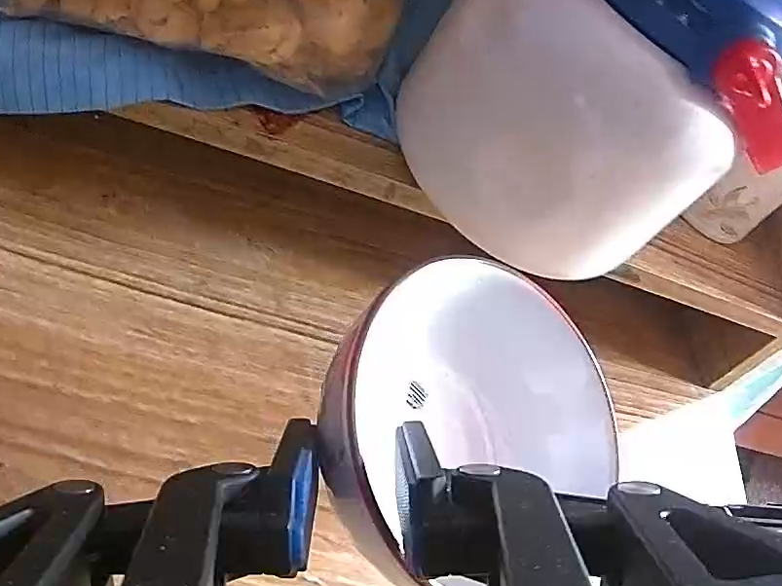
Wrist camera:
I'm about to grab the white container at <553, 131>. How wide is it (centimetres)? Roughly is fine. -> 10 centimeters
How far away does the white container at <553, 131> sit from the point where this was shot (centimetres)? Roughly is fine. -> 21 centimeters
